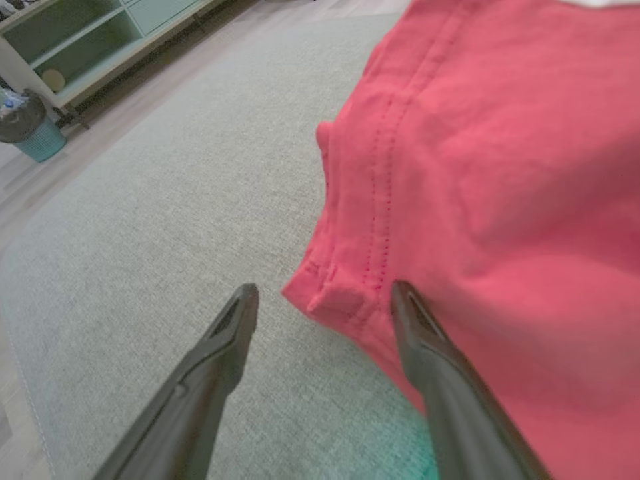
Tell me the distance from the viewpoint to the point at x=85, y=305.
A. 1.1 in
B. 4.2 in
C. 8.2 in
D. 2.2 in
C
Checking: how far is the point at x=39, y=307 from the point at x=85, y=305?
A. 5.0 in
B. 10.1 in
C. 1.2 in
D. 2.4 in
D
Q: distance between the point at x=115, y=84 and the point at x=239, y=277?
A. 93.0 in
B. 43.3 in
C. 199.4 in
A
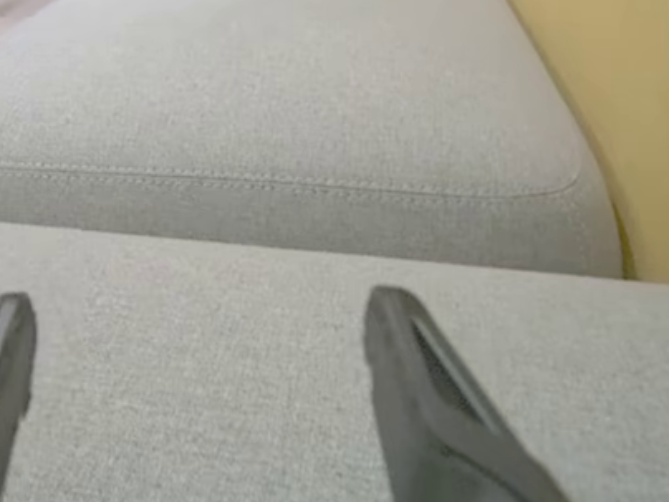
Tell me the distance from the viewpoint to the point at x=125, y=130.
A. 10.8 in
B. 21.7 in
B
Checking: how far is the point at x=312, y=464 from the point at x=330, y=17?
A. 35.9 in
B. 23.5 in
C. 54.8 in
D. 83.7 in
B
Q: distance between the point at x=125, y=130 and the point at x=611, y=501?
A. 27.1 in
B. 16.4 in
B
